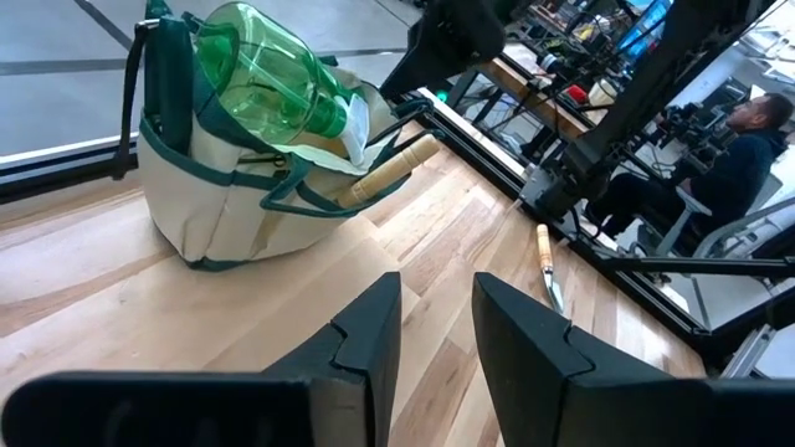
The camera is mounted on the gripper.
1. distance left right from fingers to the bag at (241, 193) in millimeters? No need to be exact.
115 millimeters to the left to line up with the bag.
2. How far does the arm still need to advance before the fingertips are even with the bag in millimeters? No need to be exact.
Roughly 160 millimeters ahead of the tips.
